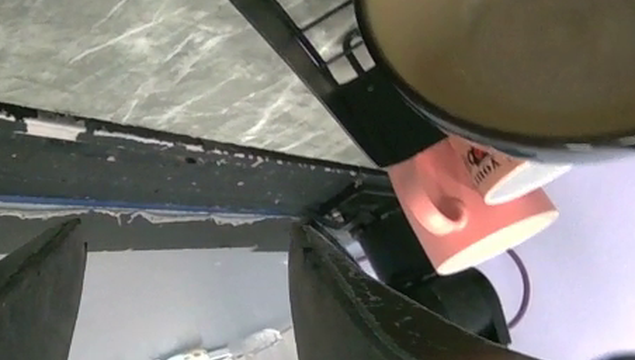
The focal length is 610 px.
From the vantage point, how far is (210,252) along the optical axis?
0.49 meters

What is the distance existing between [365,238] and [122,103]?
1.149ft

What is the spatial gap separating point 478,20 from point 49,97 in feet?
0.56

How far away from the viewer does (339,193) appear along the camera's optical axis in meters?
0.52

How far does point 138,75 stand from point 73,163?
6.8cm

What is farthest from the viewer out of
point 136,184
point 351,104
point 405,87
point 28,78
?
point 136,184

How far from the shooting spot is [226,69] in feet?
0.94

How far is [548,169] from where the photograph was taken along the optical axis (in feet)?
1.17

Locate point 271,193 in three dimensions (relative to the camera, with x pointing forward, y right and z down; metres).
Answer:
(0.452, -0.035, 0.010)

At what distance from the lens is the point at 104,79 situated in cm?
24.9

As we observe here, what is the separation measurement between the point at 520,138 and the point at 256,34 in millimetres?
139

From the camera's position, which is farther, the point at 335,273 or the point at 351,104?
the point at 351,104

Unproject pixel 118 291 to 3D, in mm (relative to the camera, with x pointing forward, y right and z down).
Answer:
(485, -165, 93)

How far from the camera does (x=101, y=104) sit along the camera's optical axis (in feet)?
0.87

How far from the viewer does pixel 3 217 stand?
29.6 centimetres

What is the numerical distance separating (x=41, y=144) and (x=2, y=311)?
20.2cm

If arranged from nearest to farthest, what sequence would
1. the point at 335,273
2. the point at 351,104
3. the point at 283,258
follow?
the point at 335,273, the point at 351,104, the point at 283,258

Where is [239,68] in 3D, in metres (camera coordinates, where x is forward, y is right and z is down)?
(0.292, -0.038, -0.054)

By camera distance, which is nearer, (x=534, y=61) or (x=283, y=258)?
(x=534, y=61)

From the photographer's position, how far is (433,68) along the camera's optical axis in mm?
200

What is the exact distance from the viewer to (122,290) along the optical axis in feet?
1.59

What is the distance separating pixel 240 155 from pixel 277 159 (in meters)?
0.04

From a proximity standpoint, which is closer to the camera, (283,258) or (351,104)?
(351,104)
